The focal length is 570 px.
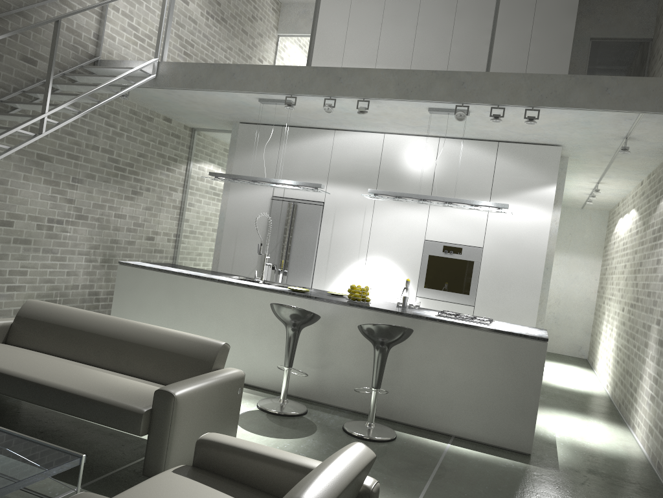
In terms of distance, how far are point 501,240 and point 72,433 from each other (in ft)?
16.1

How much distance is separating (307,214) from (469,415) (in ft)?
11.6

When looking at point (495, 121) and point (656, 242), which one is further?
point (656, 242)

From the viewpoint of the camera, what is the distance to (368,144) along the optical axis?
288 inches

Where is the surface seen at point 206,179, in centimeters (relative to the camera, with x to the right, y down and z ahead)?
(-193, -106, 886)

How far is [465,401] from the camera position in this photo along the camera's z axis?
4.92 metres

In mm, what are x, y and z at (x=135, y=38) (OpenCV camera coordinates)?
(-2574, -2761, 7546)

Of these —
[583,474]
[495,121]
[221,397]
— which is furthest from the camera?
[495,121]

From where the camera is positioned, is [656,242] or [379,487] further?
[656,242]

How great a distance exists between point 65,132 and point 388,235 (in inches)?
158

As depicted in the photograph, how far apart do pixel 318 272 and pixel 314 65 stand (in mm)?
4289

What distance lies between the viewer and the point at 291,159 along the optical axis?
7.67 meters

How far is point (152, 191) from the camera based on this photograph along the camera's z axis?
8294mm

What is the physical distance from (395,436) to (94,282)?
4.68 m

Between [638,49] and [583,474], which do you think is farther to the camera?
[638,49]

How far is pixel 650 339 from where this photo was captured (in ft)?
19.2

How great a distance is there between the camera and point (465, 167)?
689cm

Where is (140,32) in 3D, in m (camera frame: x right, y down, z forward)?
(-2.53, -2.88, 7.62)

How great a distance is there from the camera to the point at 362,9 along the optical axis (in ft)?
31.8

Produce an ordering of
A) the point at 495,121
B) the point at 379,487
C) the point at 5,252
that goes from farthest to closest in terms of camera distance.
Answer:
1. the point at 5,252
2. the point at 495,121
3. the point at 379,487

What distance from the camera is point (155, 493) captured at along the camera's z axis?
2.22 metres

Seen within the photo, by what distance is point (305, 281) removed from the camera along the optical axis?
24.5 ft

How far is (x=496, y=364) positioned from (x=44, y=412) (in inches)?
139
